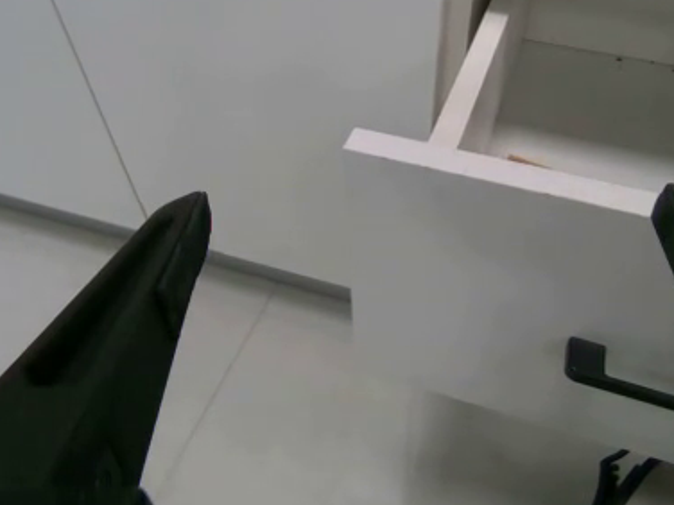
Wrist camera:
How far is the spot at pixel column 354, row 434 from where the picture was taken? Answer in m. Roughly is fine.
0.73 m
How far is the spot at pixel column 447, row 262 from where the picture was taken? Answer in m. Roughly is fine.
0.32 m
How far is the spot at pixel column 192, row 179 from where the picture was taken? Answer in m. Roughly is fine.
0.71 m
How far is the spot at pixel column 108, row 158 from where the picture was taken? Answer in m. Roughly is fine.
0.74 m
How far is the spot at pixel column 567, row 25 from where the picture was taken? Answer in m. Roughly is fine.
0.62 m
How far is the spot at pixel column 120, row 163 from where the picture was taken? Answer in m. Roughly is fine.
0.74 m
